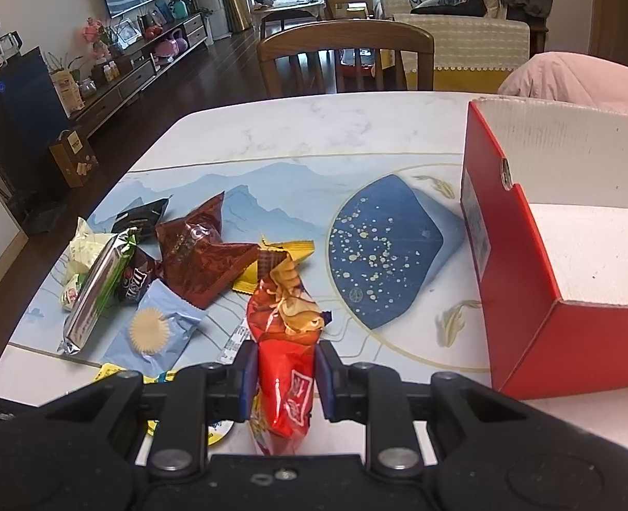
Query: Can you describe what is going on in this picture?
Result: A black gripper holds a red and orange snack packet over a table with a pile of other packets on the left and an open box on the right, with a living area behind.
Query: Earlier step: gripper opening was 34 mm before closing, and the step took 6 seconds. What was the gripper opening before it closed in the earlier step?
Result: 34 mm
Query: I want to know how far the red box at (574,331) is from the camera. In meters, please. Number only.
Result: 0.153
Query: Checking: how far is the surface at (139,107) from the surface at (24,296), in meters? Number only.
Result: 1.990
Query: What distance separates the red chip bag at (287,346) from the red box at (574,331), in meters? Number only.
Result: 0.138
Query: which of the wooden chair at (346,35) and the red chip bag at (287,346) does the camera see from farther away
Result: wooden chair
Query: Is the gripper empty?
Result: No, the gripper has a packet between its jaws.
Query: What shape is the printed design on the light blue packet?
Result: The printed design on the light blue packet is round.
